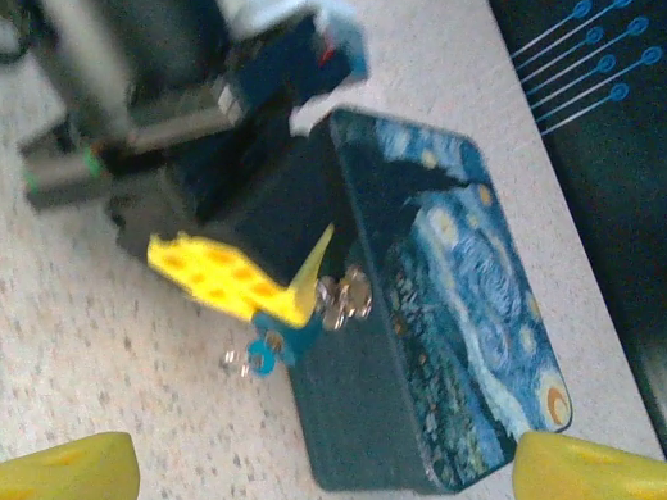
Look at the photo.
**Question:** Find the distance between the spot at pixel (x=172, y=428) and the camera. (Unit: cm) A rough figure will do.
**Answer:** 21 centimetres

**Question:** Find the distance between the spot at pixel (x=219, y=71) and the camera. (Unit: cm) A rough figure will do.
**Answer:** 14 centimetres

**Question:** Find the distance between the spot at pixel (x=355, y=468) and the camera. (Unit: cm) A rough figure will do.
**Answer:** 22 centimetres

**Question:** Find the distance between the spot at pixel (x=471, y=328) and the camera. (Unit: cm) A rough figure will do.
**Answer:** 24 centimetres

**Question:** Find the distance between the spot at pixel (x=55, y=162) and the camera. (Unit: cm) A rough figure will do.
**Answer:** 15 centimetres

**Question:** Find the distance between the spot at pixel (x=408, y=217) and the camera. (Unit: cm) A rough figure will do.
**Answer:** 24 centimetres

